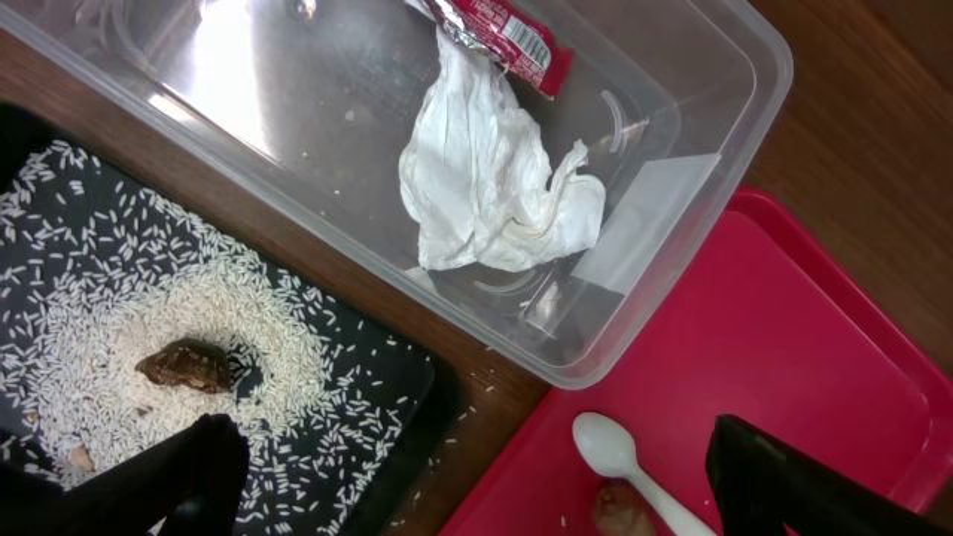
end effector to the black tray at 425,378 axial	16.6 cm
the black tray at 425,378 lateral side	Left
